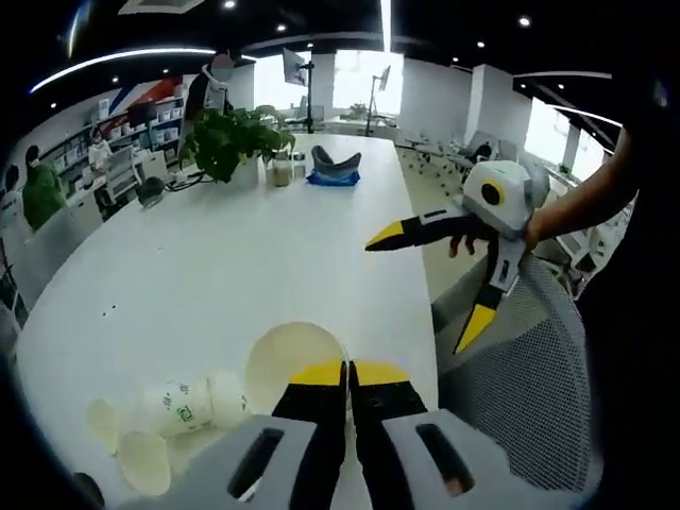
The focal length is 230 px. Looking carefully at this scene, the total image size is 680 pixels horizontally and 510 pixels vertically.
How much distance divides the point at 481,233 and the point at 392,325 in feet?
0.591

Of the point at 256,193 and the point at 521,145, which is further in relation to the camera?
the point at 521,145

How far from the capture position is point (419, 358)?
27.2cm

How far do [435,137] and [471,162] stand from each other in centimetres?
214.6

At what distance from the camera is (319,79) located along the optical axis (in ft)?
13.642

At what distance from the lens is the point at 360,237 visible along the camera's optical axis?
1.610 ft

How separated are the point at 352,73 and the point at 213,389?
227.20 inches

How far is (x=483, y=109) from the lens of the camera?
10.433 ft

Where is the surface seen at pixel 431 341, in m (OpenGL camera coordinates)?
(0.125, -0.126, -0.292)

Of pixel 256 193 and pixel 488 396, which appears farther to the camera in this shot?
pixel 256 193

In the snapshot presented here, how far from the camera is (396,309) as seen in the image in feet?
1.111

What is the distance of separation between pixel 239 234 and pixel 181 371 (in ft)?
1.103

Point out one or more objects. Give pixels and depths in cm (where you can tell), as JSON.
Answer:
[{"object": "green potted plant", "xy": [226, 139], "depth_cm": 51.2}, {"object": "grey mesh chair", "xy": [510, 393]}]

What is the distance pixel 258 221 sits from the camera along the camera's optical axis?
1.737 feet

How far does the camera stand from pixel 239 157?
60.9 centimetres

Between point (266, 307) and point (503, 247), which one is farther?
point (266, 307)

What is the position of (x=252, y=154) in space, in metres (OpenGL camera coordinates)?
(-0.302, 0.324, -0.636)

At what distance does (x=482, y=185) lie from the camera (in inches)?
7.18
